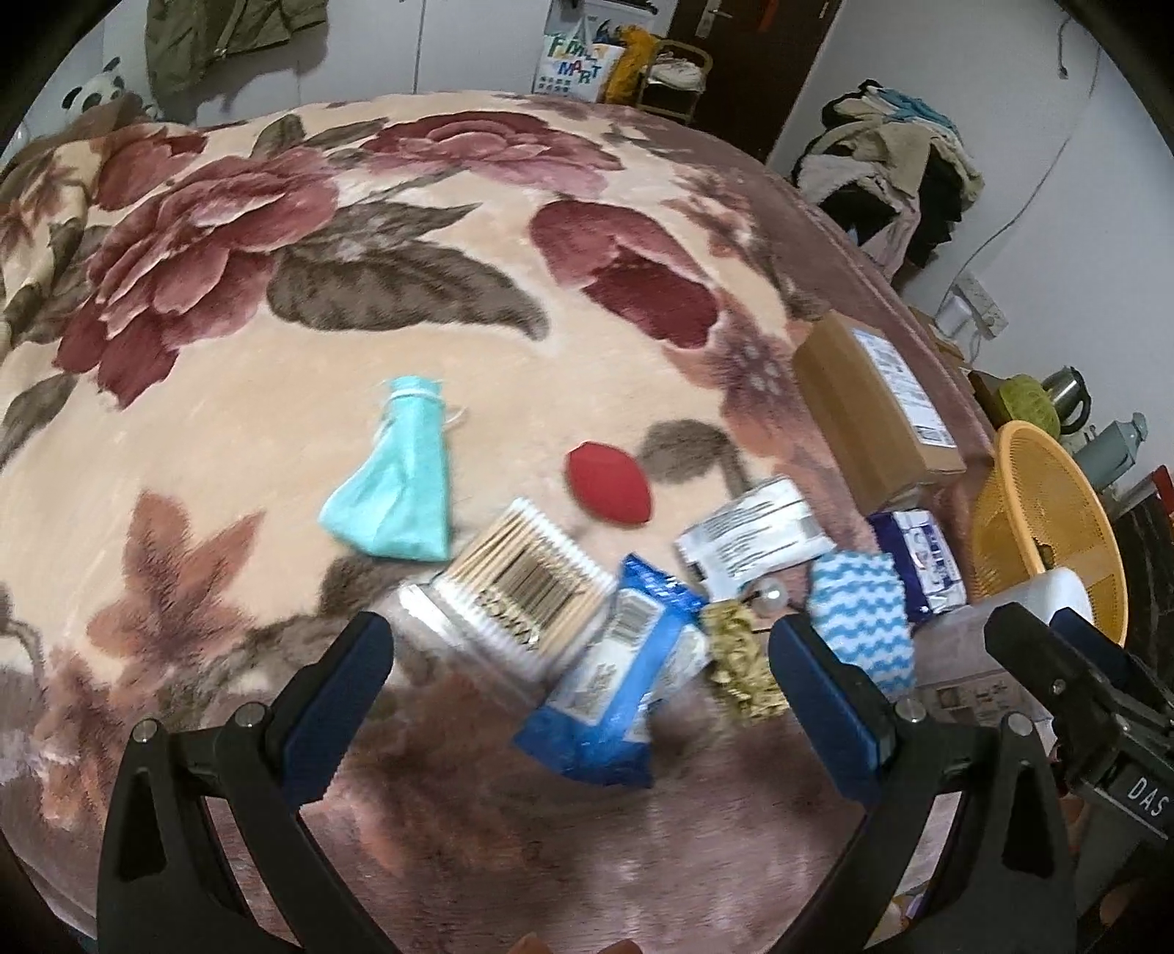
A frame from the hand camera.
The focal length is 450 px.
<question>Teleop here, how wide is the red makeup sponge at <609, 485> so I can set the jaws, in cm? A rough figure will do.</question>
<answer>5 cm or so.</answer>
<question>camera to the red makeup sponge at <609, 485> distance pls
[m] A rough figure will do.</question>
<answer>It's about 0.26 m away.</answer>
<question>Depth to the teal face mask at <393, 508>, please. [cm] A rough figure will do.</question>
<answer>20 cm, roughly.</answer>
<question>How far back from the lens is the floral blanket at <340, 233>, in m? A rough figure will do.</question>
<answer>The camera is 0.37 m from the floral blanket at <340, 233>.</answer>
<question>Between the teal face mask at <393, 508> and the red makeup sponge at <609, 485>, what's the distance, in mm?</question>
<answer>About 119 mm apart.</answer>
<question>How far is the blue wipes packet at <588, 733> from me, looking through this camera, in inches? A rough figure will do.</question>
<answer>Roughly 7 in.</answer>
